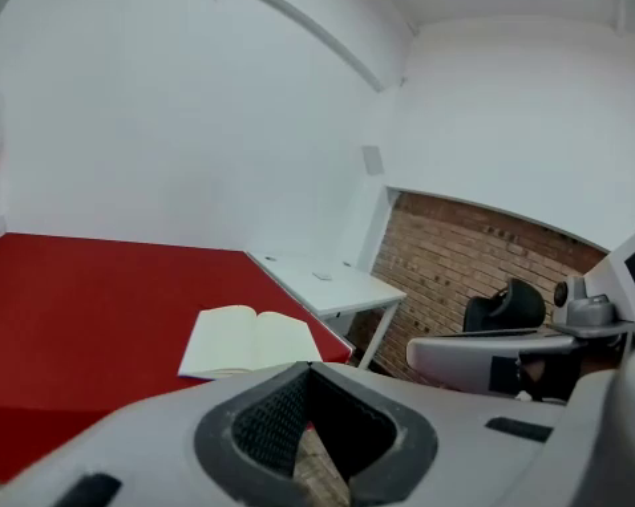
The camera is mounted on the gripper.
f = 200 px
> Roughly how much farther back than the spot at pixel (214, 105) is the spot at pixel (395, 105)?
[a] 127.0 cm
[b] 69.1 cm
b
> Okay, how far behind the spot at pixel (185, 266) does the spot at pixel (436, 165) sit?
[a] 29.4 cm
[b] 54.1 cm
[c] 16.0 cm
b
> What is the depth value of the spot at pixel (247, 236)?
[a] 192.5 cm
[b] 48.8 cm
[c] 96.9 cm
c
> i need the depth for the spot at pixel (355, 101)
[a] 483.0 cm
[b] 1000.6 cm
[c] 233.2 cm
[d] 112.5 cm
d
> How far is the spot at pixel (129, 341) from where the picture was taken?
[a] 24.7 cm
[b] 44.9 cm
a
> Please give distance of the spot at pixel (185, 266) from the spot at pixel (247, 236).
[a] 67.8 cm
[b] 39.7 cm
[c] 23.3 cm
b
